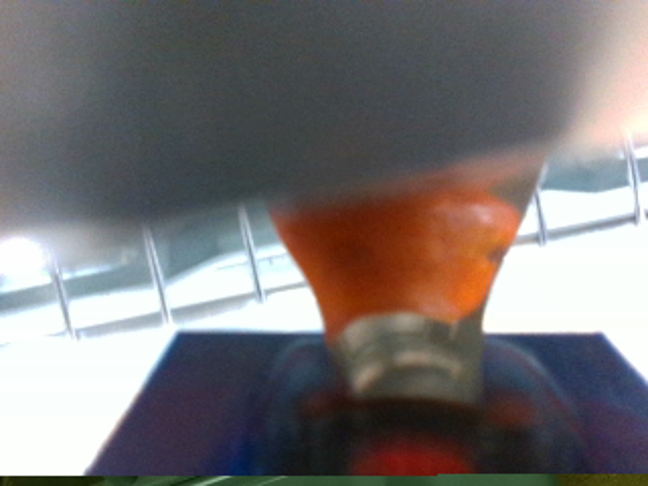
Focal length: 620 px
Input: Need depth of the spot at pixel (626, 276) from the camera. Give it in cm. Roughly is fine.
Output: About 25 cm
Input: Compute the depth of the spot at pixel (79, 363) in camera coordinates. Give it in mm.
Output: About 254 mm
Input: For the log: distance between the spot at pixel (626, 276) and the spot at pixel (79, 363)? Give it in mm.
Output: About 225 mm
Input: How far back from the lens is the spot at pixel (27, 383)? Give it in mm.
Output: About 254 mm
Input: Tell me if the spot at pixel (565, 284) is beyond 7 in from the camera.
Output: Yep
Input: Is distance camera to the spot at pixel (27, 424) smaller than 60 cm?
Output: Yep
